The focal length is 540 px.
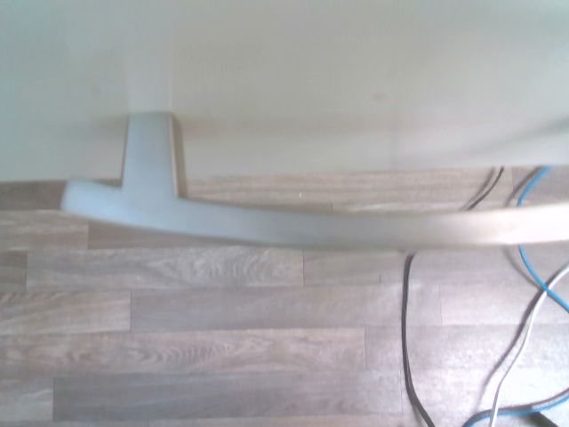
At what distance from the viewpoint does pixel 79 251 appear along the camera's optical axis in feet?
2.857

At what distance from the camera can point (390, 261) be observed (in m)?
0.875

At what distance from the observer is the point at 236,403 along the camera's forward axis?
84.5cm

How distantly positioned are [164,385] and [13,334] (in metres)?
0.251

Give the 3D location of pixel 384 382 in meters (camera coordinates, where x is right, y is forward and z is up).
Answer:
(0.154, 0.850, -0.272)

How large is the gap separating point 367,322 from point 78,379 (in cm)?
46.1

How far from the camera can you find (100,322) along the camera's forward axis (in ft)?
2.813

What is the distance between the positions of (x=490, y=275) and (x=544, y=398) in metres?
0.204

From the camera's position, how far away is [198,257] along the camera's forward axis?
0.872m

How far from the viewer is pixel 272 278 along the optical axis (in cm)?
86.9

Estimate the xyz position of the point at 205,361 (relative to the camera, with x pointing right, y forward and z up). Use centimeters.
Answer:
(-12.6, 85.1, -24.0)

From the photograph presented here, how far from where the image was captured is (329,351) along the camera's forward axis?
2.805ft

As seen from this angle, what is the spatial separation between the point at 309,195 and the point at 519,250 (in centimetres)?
34.9

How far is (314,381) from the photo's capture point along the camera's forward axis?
2.786ft

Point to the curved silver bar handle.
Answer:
[310, 227]
